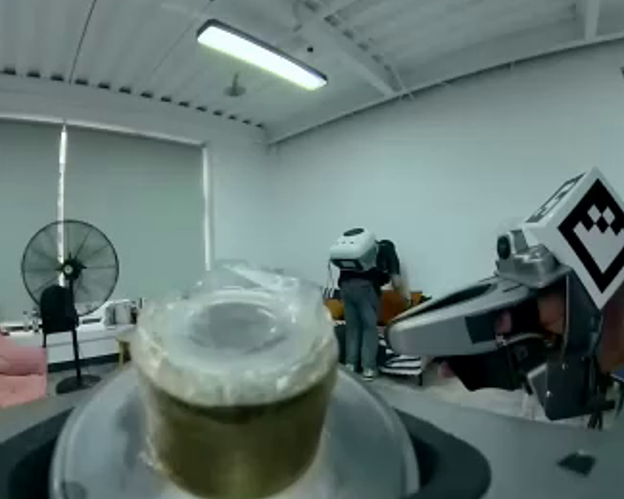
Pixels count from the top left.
Query: is the standing fan closer than 4 ft to the camera
(Y/N)
Don't guess: give "unknown" if it isn't shown.
Result: N
Query: Verify: the spot at (482, 331) has smaller depth from the camera than the spot at (312, 10). (Y/N)
Result: Y
Query: Can you tell if the spot at (131, 256) is more than 20 ft away from the camera? (Y/N)
Result: N
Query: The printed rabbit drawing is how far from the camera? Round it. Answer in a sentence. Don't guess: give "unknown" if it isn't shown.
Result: unknown
